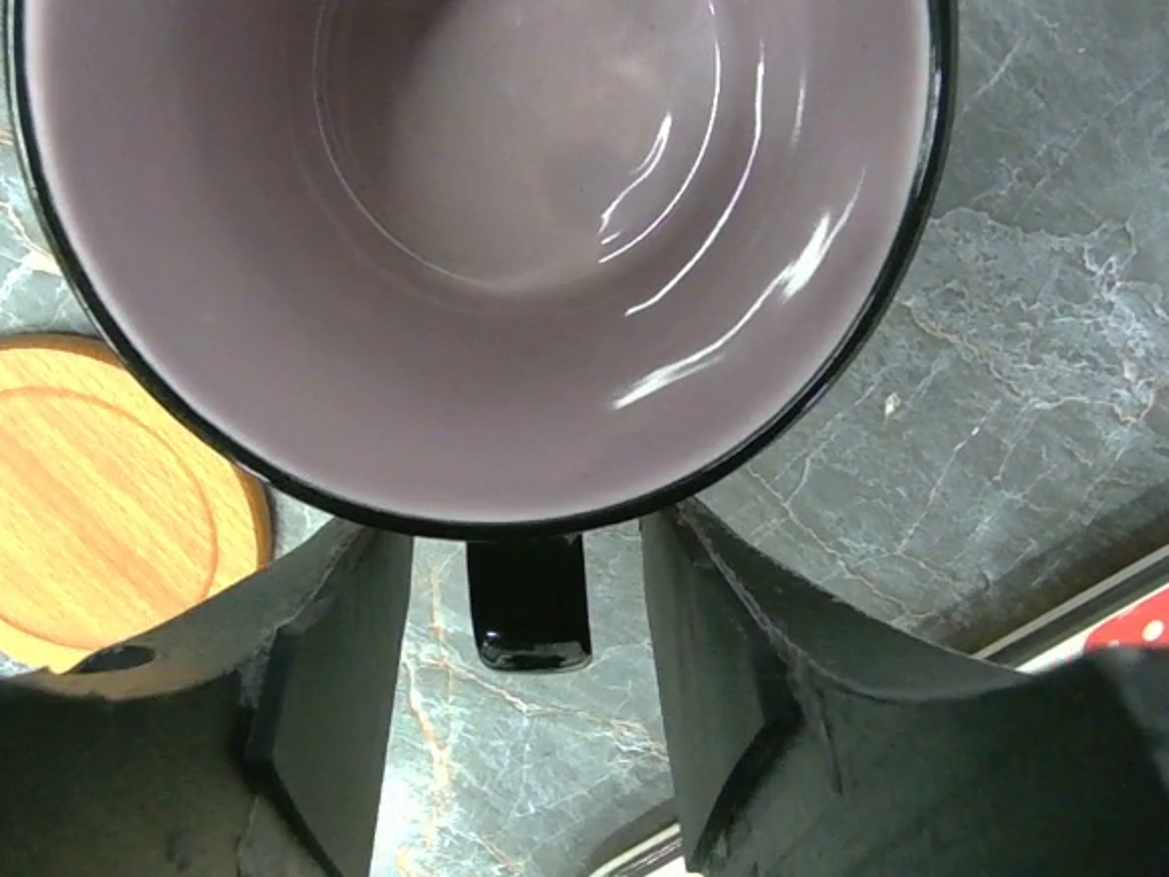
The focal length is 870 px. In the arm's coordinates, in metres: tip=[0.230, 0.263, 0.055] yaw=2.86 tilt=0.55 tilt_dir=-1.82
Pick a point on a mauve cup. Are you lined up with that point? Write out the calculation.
Mauve cup: at (484, 166)
Spot straight below the gripper: (526, 494)
Gap right in the image: about -0.005 m
Gap up in the image: about 0.055 m
Image right, in the arm's axes = (cos(yaw), sin(yaw)) = (cos(2.86), sin(2.86)) = (-0.961, 0.278)
Image up, in the arm's axes = (-sin(yaw), cos(yaw)) = (-0.278, -0.961)
Move = gap right * image right + gap up * image up = -0.005 * (-0.961, 0.278) + 0.055 * (-0.278, -0.961) = (-0.010, -0.054) m
Target = tip + move = (0.230, 0.263) + (-0.010, -0.054) = (0.220, 0.209) m
Distance to move = sqrt((-0.010)^2 + (-0.054)^2) = 0.055 m
Lined up (within 0.02 m)? 0.055 >= 0.02, so no
